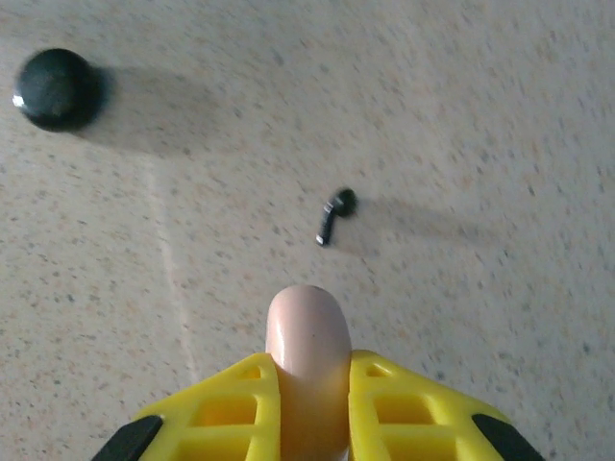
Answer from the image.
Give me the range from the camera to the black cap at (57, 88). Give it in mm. 213 mm.
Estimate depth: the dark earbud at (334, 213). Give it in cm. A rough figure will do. 20 cm.
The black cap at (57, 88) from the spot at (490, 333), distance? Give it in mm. 269 mm.
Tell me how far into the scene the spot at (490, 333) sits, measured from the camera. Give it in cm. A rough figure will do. 18 cm.
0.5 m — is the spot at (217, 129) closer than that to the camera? Yep.
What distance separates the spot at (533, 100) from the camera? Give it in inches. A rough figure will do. 7 in.
